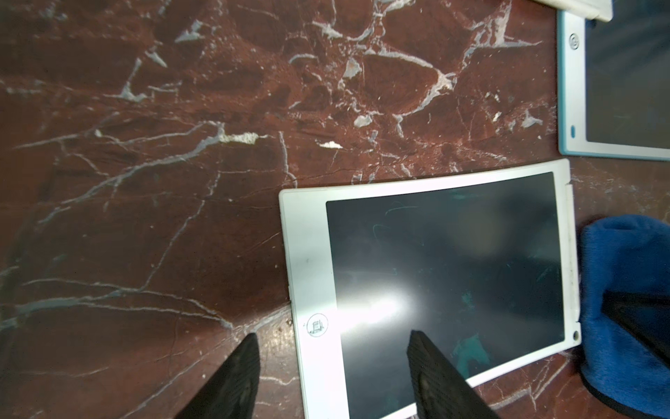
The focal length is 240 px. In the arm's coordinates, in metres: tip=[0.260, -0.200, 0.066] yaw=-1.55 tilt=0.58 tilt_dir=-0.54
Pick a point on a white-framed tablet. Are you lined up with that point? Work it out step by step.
White-framed tablet: at (447, 256)
Spot straight below the gripper: (307, 298)
Error right in the image ≈ 0.105 m
Error up in the image ≈ 0.018 m
Image right, in the arm's axes = (cos(yaw), sin(yaw)) = (cos(-1.55), sin(-1.55)) = (0.021, -1.000)
Image up, in the arm's axes = (-sin(yaw), cos(yaw)) = (1.000, 0.021)
Move = error right · image right + error up · image up = 0.105 · (0.021, -1.000) + 0.018 · (1.000, 0.021) = (0.020, -0.105) m
Target = tip + move = (0.260, -0.200) + (0.020, -0.105) = (0.280, -0.305) m
Distance to move = √(0.020² + (-0.105)²) = 0.107 m
Lined up (within 0.02 m)? 0.107 ≥ 0.02, so no
